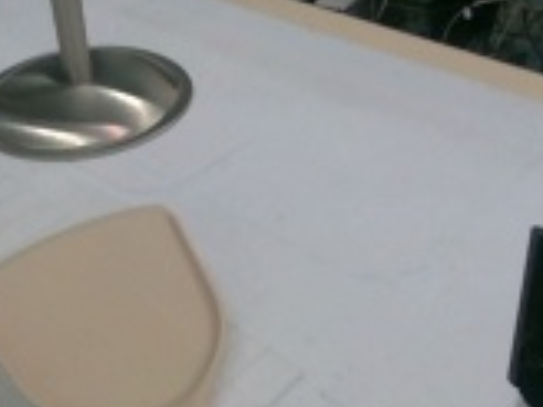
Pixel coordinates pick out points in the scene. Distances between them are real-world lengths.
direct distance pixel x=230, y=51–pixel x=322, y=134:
12.8 centimetres
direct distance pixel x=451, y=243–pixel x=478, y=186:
5.1 centimetres
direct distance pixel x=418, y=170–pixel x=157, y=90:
17.4 centimetres
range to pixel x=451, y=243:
36.3 centimetres
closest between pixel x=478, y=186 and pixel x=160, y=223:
pixel x=160, y=223
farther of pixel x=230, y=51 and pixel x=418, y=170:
pixel x=230, y=51
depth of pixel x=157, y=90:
46.8 centimetres
